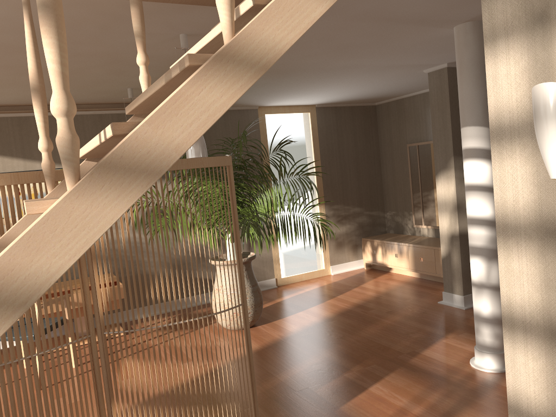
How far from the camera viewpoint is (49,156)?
1892mm

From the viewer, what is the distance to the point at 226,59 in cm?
123

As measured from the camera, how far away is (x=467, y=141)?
3.32 metres

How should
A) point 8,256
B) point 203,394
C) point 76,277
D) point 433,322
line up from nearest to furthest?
1. point 8,256
2. point 203,394
3. point 433,322
4. point 76,277

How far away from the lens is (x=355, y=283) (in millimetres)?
6213

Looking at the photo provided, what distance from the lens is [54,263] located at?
1049 mm

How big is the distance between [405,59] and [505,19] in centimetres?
275

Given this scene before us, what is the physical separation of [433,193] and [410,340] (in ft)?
9.26

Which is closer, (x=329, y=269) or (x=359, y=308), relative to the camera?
(x=359, y=308)

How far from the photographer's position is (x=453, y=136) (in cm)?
469

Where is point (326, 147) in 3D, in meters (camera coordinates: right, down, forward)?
(0.68, -0.86, 6.79)

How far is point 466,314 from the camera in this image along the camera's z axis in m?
4.60

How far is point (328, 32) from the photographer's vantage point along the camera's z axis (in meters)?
3.13

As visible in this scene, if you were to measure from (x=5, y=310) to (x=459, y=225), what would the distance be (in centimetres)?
442

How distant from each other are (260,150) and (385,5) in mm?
3730

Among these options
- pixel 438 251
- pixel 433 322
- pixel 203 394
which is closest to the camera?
pixel 203 394

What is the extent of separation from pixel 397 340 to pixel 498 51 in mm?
3013

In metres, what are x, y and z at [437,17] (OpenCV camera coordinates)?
(1.01, -1.21, 3.04)

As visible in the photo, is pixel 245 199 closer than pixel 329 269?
Yes

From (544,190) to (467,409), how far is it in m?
1.88

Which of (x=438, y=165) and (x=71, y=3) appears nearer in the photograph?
(x=71, y=3)

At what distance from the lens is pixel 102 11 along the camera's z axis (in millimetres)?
2574

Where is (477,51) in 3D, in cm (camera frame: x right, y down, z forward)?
(133, -105, 322)
